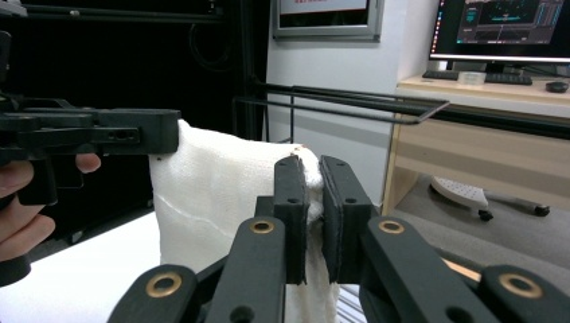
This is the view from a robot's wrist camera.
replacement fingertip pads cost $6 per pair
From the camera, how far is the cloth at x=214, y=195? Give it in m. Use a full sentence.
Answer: The camera sees the cloth at x=214, y=195 at a depth of 0.15 m.
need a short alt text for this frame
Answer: Two black grippers hold a white cloth in a room with a desk and a monitor.
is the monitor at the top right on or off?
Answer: The monitor is on, with a picture showing on its screen.
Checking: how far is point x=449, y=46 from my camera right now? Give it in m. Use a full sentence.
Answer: The image puts point x=449, y=46 at a depth of 1.50 m.
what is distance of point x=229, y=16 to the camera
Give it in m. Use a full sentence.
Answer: The distance from the camera to point x=229, y=16 comes out to 1.43 m.
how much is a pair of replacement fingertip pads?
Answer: $6 per pair
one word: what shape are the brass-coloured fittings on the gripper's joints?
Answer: Round
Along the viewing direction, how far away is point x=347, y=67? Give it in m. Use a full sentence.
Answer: Along the camera's viewing axis, point x=347, y=67 is 1.45 m out.
